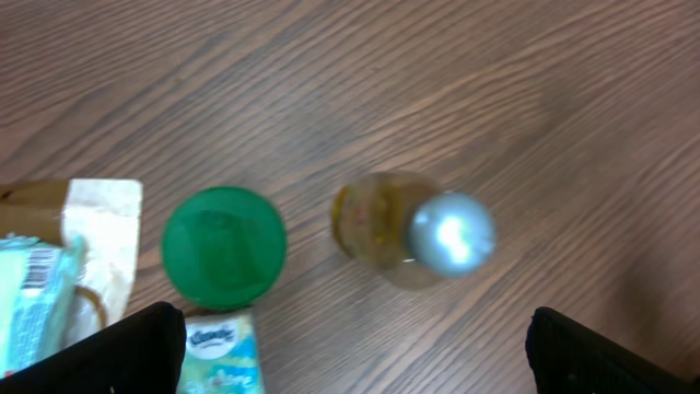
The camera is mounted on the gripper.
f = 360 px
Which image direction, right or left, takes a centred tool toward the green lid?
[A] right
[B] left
[B]
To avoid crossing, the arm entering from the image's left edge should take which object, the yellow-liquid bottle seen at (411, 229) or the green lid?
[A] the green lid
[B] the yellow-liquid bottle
[A]
